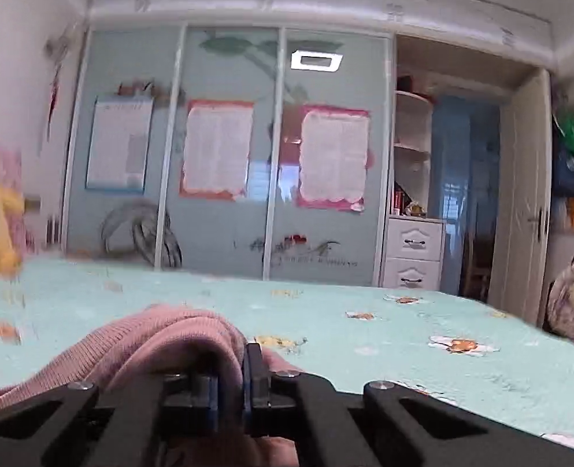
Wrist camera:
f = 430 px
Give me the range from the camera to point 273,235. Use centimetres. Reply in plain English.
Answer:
Approximately 257cm.
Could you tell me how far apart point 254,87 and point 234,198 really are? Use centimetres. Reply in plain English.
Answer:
approx 69cm
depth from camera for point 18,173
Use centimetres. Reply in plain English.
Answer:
I'd say 180cm.
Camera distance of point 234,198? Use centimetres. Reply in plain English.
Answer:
Roughly 256cm from the viewpoint.
